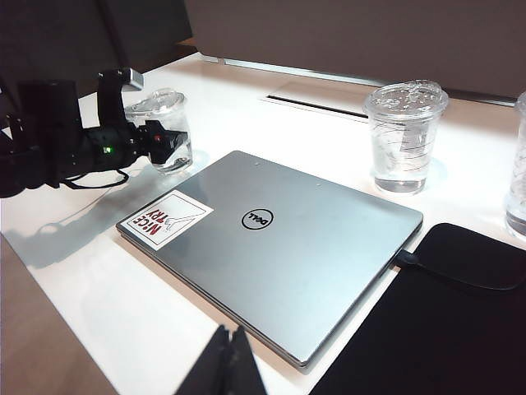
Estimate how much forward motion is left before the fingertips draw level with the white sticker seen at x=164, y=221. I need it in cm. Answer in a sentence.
Looking down the gripper's axis, the fingertips are behind the white sticker seen at x=164, y=221 by 33.5 cm.
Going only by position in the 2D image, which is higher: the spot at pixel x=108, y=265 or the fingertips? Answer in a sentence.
In the 2D image, the spot at pixel x=108, y=265 appears higher than the fingertips.
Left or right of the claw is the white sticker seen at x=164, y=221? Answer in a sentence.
For alignment with the white sticker seen at x=164, y=221, the direction of travel is left.
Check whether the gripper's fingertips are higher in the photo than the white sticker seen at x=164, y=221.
No.
